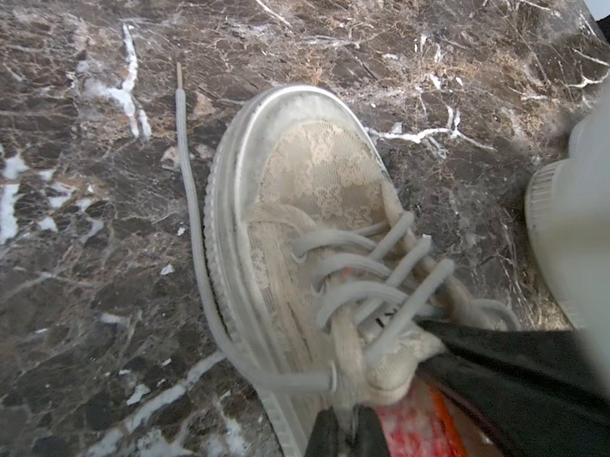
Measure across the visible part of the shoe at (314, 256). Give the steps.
Physical size ≈ 10.6 cm
Edge pixels: (212, 331), (397, 197)
Size in pixels = √((397 - 212)² + (331 - 197)²) = 228 px
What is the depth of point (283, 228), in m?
0.130
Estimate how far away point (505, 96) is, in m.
0.326
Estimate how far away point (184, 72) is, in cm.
19.3
